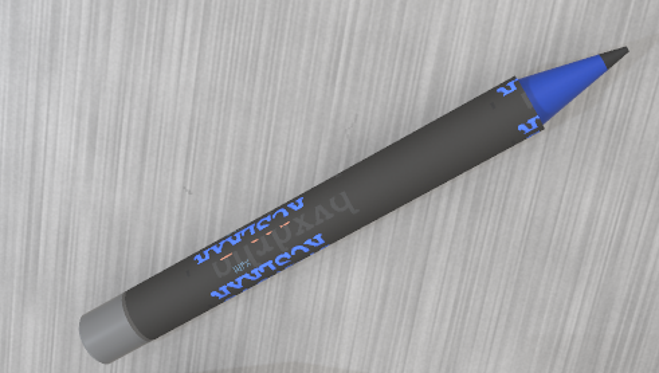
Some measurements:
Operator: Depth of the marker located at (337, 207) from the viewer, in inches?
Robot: Depth: 9.1 in.
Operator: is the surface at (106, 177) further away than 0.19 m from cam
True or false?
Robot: True
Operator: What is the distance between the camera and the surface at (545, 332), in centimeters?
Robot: 25.6 cm from the camera.
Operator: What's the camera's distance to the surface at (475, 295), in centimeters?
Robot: The surface at (475, 295) sits about 25.3 cm away.
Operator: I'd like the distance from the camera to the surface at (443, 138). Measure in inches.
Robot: Estimated at 8.9 in.
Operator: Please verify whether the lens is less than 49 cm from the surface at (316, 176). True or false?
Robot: True
